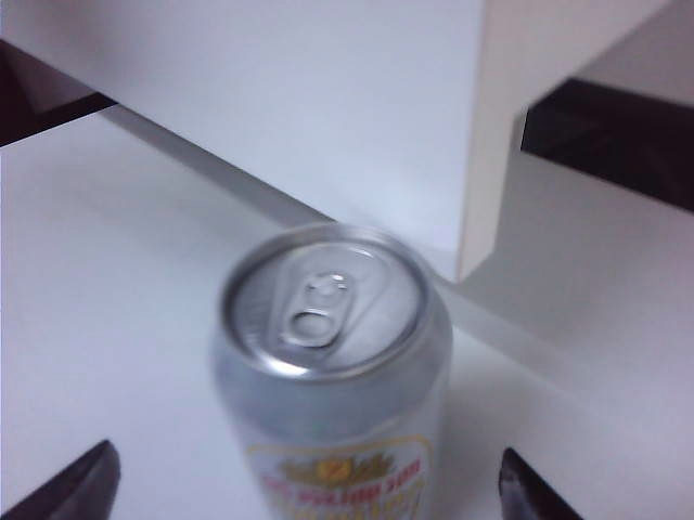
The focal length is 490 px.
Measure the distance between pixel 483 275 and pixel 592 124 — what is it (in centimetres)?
18.9

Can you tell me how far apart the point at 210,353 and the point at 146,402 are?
38mm

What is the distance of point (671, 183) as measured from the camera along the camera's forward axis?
369mm

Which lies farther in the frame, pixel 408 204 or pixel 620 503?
pixel 620 503

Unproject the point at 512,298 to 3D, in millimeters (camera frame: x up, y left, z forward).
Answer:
(-22, -89, 277)

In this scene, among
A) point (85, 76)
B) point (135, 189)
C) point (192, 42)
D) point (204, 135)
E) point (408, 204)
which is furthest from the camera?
point (135, 189)

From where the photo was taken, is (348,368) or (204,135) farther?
(204,135)

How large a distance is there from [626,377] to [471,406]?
0.076 metres

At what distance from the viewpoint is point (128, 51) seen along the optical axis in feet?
0.679

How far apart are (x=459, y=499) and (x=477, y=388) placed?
54mm

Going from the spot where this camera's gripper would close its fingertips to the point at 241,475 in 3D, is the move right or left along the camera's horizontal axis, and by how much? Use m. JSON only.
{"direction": "left", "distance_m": 0.039}

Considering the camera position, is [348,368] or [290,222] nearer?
[348,368]

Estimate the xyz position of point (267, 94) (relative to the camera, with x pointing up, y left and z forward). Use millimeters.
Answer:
(51, 26, 152)

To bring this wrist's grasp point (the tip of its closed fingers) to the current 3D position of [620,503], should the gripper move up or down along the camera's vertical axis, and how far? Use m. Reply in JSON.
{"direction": "down", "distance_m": 0.058}

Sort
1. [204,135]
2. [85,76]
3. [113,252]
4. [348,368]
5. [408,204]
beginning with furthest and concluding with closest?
[113,252]
[85,76]
[204,135]
[408,204]
[348,368]

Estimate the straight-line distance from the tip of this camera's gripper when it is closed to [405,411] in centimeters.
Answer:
3.2

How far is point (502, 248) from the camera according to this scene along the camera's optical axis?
309 millimetres

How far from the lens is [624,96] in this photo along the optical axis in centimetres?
36.3

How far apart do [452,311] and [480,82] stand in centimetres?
18.6

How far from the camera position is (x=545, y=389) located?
233mm

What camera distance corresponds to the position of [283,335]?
115 millimetres

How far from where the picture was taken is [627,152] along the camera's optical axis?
38.3 cm

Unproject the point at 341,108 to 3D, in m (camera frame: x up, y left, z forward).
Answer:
(0.040, 0.003, 0.131)

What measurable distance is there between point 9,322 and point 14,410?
0.067 m

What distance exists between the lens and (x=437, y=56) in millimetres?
102

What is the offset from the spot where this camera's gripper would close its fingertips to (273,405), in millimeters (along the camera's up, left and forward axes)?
(3, 9, 18)

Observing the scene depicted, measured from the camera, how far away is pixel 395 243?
0.453 feet
